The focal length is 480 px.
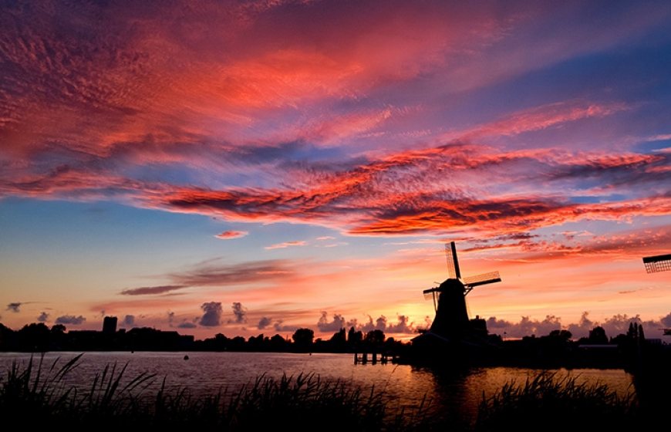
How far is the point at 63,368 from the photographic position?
9.40m

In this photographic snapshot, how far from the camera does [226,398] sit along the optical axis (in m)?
49.9

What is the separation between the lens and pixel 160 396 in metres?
10.4

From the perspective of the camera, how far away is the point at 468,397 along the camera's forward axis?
51875mm

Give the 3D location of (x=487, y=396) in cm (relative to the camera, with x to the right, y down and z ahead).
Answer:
(1609, 1911, 5059)

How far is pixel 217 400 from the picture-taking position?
11945 mm

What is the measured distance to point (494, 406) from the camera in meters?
14.9

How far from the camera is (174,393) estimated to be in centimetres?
6197

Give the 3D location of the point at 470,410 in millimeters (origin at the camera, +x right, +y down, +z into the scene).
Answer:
(11832, 17053, 41906)

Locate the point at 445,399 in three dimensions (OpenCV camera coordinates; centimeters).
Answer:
(1169, 1948, 5069)

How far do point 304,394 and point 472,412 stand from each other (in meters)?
32.3

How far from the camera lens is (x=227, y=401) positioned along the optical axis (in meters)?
46.8

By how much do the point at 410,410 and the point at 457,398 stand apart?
11724 mm

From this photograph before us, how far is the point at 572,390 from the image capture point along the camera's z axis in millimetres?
17438
